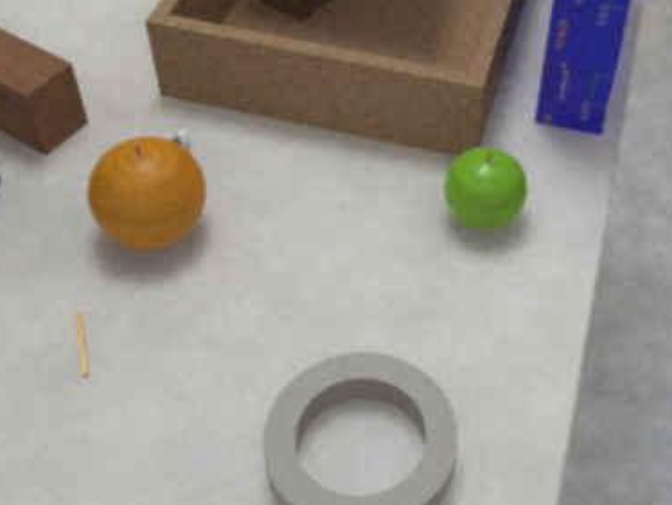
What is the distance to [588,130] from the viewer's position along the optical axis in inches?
31.12

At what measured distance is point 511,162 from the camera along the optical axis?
2.310 ft

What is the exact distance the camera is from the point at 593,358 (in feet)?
5.598

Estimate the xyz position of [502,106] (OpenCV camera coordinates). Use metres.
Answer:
(0.135, -0.119, 0.816)

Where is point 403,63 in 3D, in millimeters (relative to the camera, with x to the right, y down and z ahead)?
(49, -138, 739)

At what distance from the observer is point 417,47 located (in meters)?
0.861

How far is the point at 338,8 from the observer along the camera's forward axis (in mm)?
898

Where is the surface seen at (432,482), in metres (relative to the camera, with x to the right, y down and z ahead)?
(0.055, 0.129, 0.586)

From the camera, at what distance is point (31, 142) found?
2.604 ft

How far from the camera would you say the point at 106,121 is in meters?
0.817

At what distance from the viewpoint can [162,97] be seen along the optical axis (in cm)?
83.3

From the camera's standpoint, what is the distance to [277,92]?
790 mm
